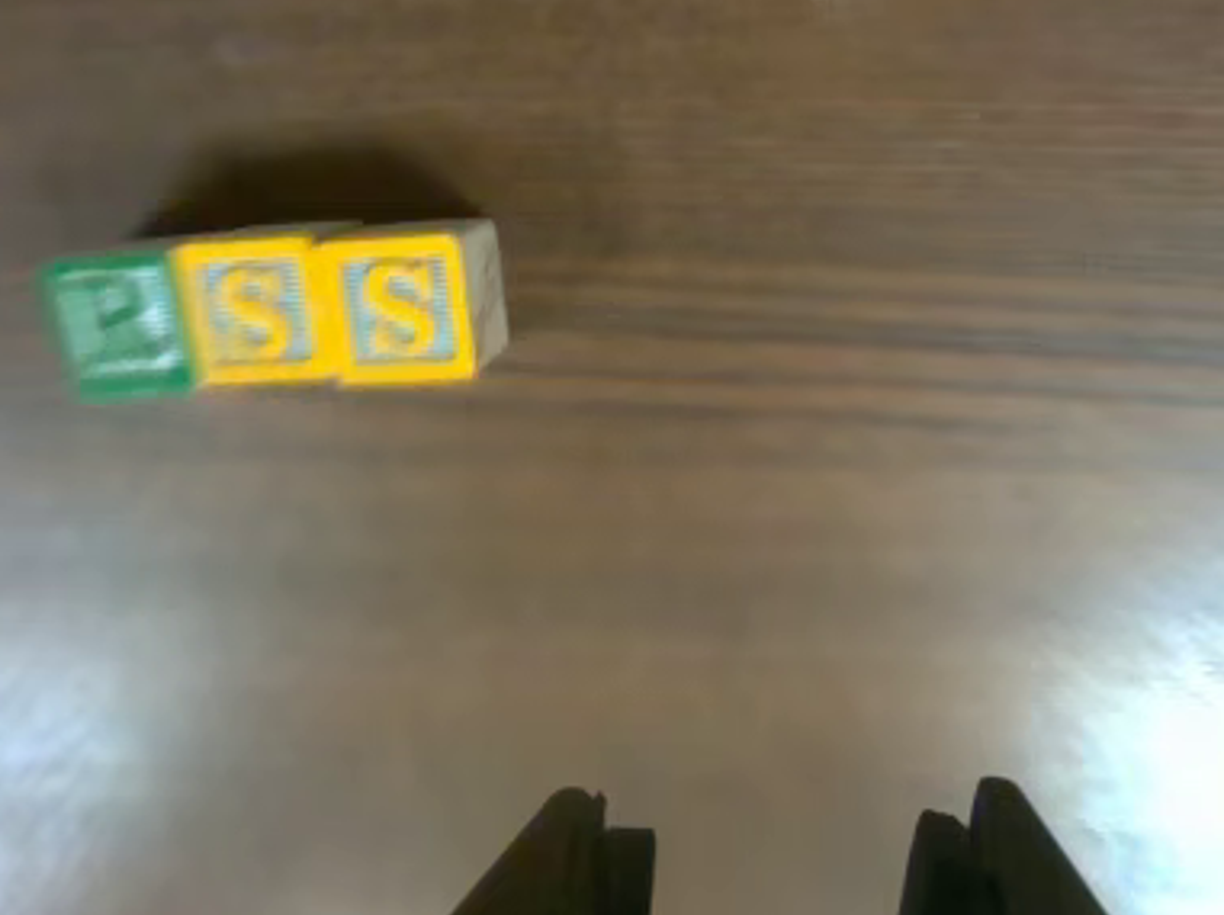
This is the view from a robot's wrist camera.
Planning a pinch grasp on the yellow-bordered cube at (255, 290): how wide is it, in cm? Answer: 3.3 centimeters, roughly.
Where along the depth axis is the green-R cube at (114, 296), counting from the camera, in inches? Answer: Roughly 8.6 inches from the viewpoint.
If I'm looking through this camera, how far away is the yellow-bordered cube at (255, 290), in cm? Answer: I'd say 21.6 centimeters.
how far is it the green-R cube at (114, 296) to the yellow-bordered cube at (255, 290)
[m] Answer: ~0.031 meters
